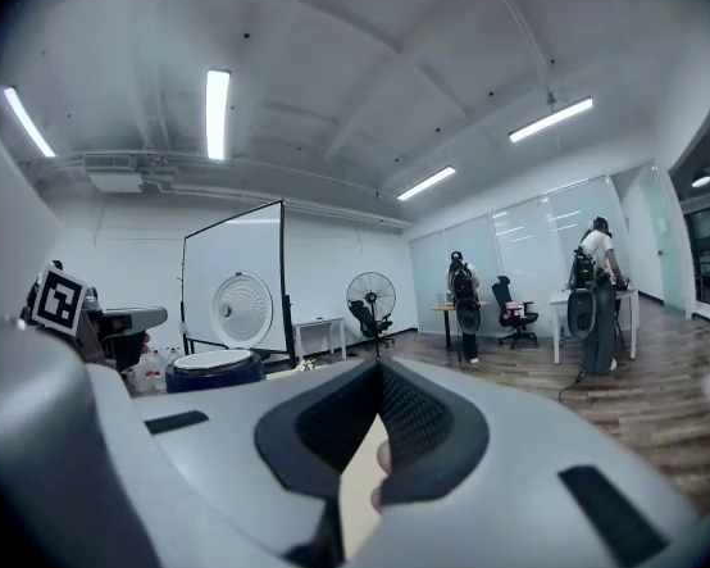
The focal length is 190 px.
<question>distance from camera to the point at [347, 246]?</question>
<answer>It's about 13.7 feet away.</answer>
<question>Determine the distance from the point at [546, 182] to the point at [485, 246].</question>
<answer>Best guess: 5.4 feet.</answer>
<question>Report the depth value at the point at [368, 87].</question>
<answer>6.1 feet from the camera.</answer>
<question>Depth estimate for the point at [536, 226], please.</question>
<answer>Looks like 7.7 feet.</answer>
<question>what depth is the point at [504, 123] at</question>
<answer>Its depth is about 6.6 feet.</answer>
<question>Can you estimate how far the point at [536, 226] is from the point at [347, 246]?</question>
<answer>About 12.2 feet.</answer>
<question>Estimate how far from the lens the point at [485, 246] is.</question>
<answer>It's roughly 10.5 feet from the lens.</answer>
